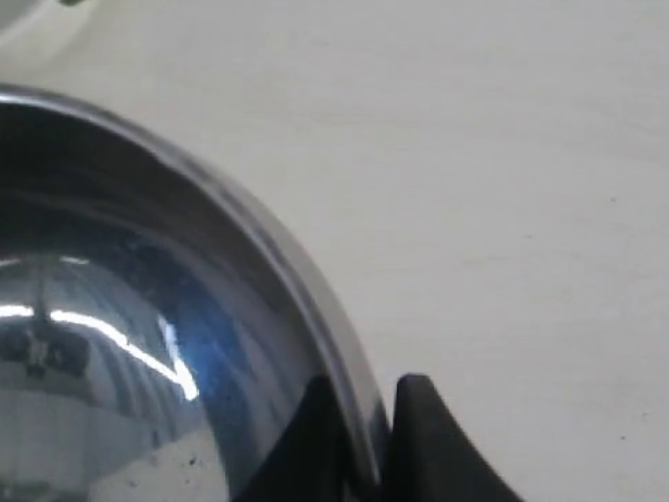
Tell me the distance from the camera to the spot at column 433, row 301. About 24.6cm.
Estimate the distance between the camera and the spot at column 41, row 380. About 15.2cm.
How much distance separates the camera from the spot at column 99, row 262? About 15.6cm.
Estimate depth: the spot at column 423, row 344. About 24.3cm.
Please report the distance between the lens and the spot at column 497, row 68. About 25.9cm.
